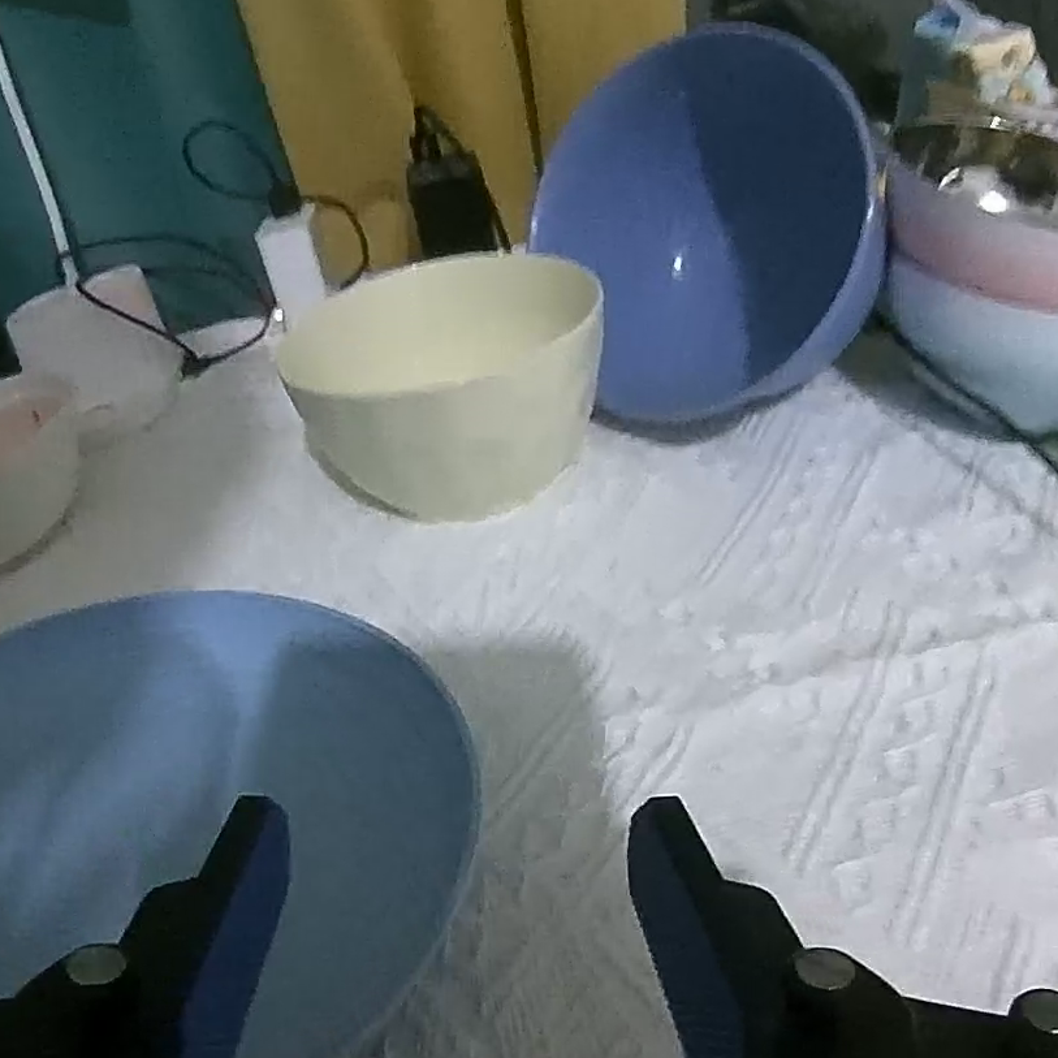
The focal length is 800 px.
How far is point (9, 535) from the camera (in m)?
0.309
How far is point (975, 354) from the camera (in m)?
0.227
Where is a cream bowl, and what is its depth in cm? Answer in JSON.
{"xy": [452, 389], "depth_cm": 23.0}
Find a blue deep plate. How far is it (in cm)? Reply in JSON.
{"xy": [124, 790], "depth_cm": 21.6}
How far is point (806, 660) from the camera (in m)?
0.208
